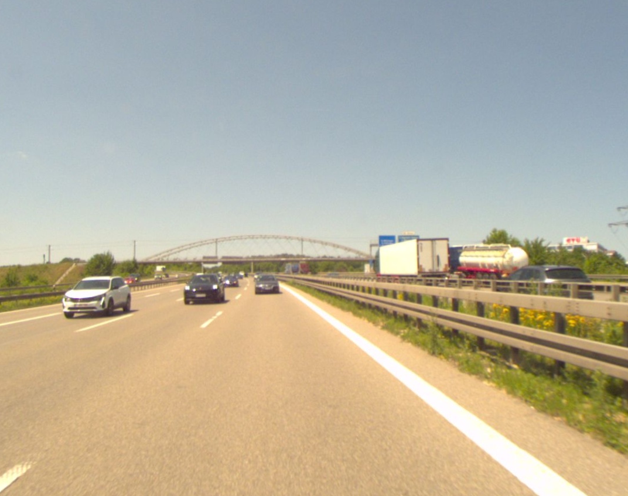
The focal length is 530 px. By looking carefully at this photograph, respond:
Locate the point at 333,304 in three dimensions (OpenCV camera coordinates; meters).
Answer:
(0.75, 2.57, 23.88)

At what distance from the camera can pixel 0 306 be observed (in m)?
27.0

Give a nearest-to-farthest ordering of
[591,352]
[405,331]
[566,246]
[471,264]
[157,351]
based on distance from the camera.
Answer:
[591,352]
[157,351]
[405,331]
[471,264]
[566,246]

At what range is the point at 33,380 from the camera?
838 centimetres

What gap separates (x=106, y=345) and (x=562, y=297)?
407 inches

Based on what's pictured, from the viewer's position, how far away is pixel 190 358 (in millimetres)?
10420

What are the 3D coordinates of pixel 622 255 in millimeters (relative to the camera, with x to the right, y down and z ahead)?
(30431, 901, 56084)

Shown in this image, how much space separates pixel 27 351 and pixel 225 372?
20.5ft

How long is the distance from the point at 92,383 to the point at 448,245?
36413 mm

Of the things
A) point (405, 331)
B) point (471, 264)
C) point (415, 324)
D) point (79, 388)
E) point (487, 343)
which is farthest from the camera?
point (471, 264)

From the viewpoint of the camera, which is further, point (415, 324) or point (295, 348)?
point (415, 324)

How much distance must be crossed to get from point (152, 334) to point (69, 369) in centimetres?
548

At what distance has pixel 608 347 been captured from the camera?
9599 millimetres

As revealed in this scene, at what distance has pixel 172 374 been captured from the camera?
8.71 m

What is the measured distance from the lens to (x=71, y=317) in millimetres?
20451

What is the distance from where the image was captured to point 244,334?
46.5ft

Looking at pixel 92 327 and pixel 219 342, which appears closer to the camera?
pixel 219 342

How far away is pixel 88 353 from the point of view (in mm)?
11294

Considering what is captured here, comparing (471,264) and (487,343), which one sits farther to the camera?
(471,264)

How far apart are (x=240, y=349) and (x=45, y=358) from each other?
163 inches

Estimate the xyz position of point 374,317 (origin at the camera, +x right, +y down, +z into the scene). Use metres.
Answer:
(1.70, 2.09, 15.98)

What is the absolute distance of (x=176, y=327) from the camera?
1664 cm

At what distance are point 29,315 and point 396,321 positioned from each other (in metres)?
17.3
